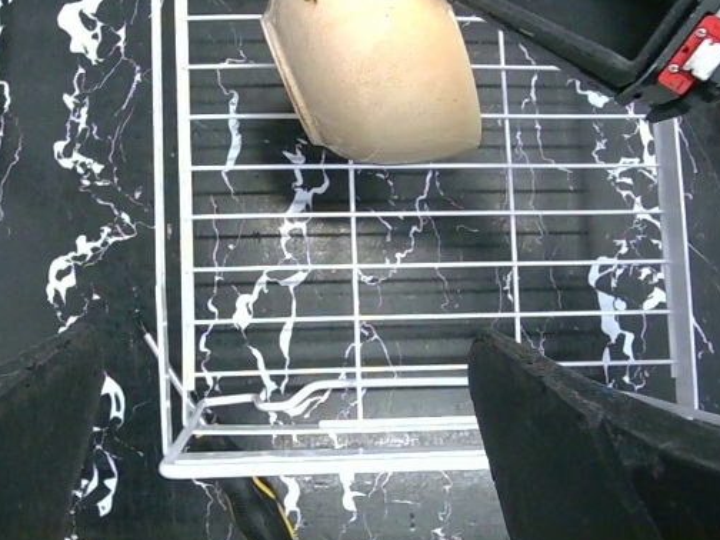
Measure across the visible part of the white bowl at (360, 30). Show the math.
True size ≈ 6.9 cm
Edge pixels: (283, 76), (453, 13)
Apparent size = √((453 − 283)² + (76 − 13)²) = 181 px
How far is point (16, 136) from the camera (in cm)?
35.7
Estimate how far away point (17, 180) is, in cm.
35.6
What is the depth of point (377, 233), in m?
0.365
